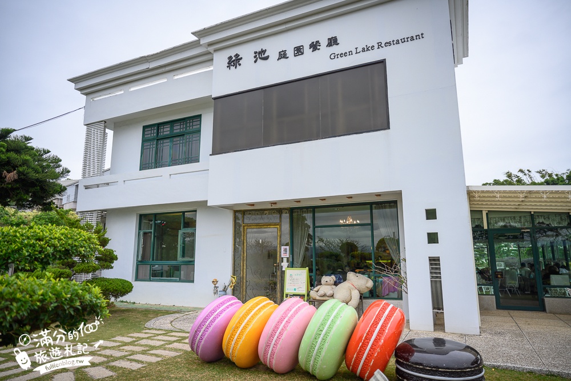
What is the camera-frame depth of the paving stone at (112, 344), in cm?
580.9
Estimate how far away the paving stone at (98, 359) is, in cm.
489.8
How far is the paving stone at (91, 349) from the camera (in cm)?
545.7
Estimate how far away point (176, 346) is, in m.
5.67
